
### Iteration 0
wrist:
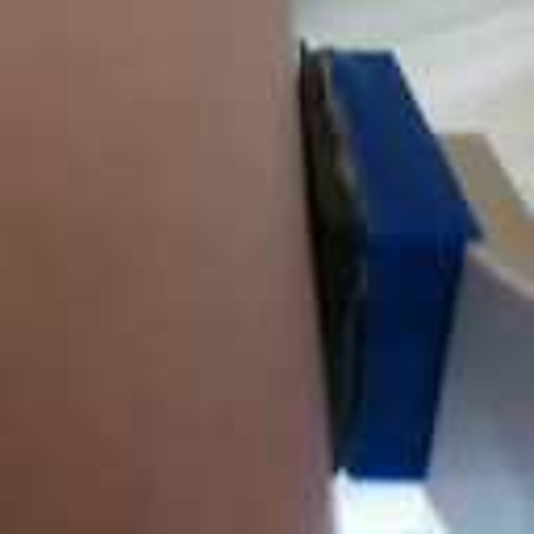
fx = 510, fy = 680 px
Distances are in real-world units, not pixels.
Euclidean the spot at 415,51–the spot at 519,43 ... 2 cm

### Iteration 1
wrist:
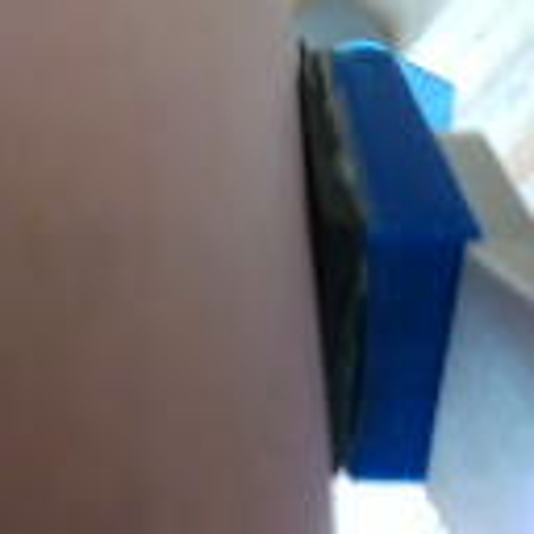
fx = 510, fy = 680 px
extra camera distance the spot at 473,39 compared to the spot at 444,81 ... 5 cm
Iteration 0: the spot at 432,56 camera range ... 12 cm
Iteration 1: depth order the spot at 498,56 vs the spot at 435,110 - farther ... the spot at 498,56
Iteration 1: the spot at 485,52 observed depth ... 38 cm
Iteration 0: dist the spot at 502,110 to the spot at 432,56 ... 2 cm
